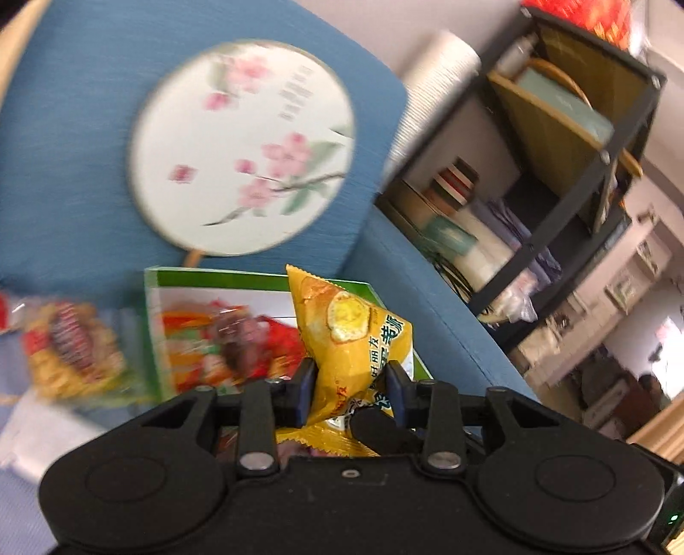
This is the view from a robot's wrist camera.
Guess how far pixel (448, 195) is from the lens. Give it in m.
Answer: The depth is 0.535 metres.
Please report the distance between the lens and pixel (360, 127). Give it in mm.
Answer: The depth is 333 millimetres.
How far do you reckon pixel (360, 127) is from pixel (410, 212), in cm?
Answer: It's about 22.3 centimetres.
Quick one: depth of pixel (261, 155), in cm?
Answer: Somewhere near 24.2 centimetres.
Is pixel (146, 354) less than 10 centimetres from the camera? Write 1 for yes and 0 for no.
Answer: 0
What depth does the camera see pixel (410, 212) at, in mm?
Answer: Depth: 529 millimetres.
